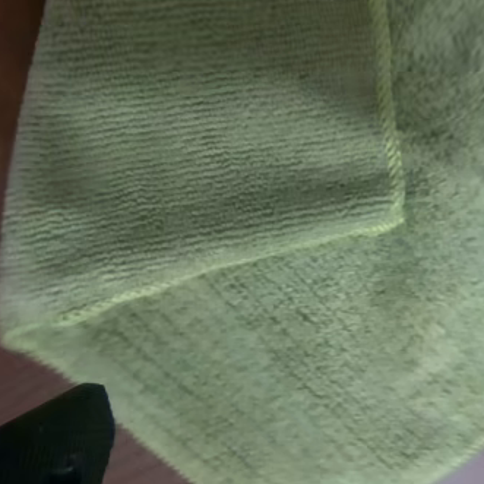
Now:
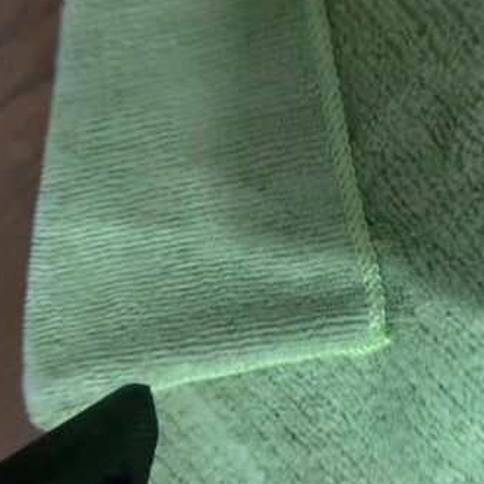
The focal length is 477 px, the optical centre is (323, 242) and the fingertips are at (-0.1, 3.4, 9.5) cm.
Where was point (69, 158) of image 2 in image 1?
[88, 22]
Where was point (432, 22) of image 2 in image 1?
out of view
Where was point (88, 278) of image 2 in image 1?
[95, 165]
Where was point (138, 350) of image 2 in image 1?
[167, 238]
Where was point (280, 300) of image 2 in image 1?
[312, 185]
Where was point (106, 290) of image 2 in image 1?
[116, 179]
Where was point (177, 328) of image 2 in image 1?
[209, 214]
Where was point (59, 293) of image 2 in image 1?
[60, 182]
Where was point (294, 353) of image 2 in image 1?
[326, 232]
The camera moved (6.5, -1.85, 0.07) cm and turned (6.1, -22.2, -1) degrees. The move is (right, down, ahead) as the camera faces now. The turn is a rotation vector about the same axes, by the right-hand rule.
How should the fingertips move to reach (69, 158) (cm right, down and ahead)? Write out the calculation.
Same point in image 1: (88, 22)
Lens distortion: small
Without the rotation = (88, 22) rotated by (-6.1, 22.2, 1) degrees = (297, 97)
Parallax in x = 297 - 69 = 228 px
Pixels from centre = 297 - 323 = -26 px
Depth = (focal length * move right - pixels from centre * move ahead) / parallax = (477 * 6.5 - (-26) * 0.07) / 228 = (3100.5 - (-1.82)) / 228 = 3102.32 / 228 = 13.6 cm
Right of the camera = (x - centre x) * depth / focal length = (69 - 323) * 13.6 / 477 = -7.2 cm
Down from the camera = (y - centre y) * depth / focal length = (158 - 242) * 13.6 / 477 = -2.4 cm
Offset = (right, down, depth) - fingertips = (-7.2, -2.4, 13.6) - (-0.1, 3.4, 9.5) = (-7.1, -5.8, 4.1) cm
Between the fingers? no
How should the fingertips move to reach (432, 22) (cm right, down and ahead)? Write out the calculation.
Same point in image 1: out of view, so can't triangulate
Depth by eye: about 11.3 cm
Right of the camera = (x - centre x) * depth / focal length = (432 - 323) * 11.3 / 477 = 2.6 cm
Down from the camera = (y - centre y) * depth / focal length = (22 - 242) * 11.3 / 477 = -5.2 cm
Offset = (right, down, depth) - fingertips = (2.6, -5.2, 11.3) - (-0.1, 3.4, 9.5) = (2.7, -8.6, 1.8) cm
Between the fingers? no
